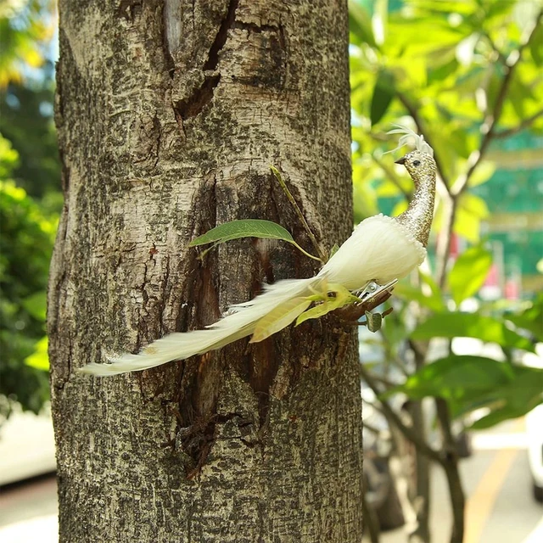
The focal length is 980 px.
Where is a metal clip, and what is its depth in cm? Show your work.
Pixel: (375, 290)
Opposite edges: (359, 297), (397, 281)
Apparent span = √((397 − 359)² + (297 − 281)²) = 41 px
Actual span ≈ 3.2 cm
Depth = focal length × actual span / apparent span = 980 × 3.2 / 41 = 76.5 cm
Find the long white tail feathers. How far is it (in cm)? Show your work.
Pixel: (216, 329)
Opposite edges: (82, 372), (321, 280)
Apparent span = √((321 − 82)² + (372 − 280)²) = 256 px
Actual span ≈ 19.0 cm
Depth = focal length × actual span / apparent span = 980 × 19.0 / 256 = 72.7 cm
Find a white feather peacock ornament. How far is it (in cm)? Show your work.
Pixel: (293, 296)
Opposite edges: (85, 372), (433, 197)
Apparent span = √((433 − 85)² + (372 − 197)²) = 390 px
Actual span ≈ 29.2 cm
Depth = focal length × actual span / apparent span = 980 × 29.2 / 390 = 73.4 cm
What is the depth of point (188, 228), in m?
0.782
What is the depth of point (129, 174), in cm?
79.7
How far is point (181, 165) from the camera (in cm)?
78.6
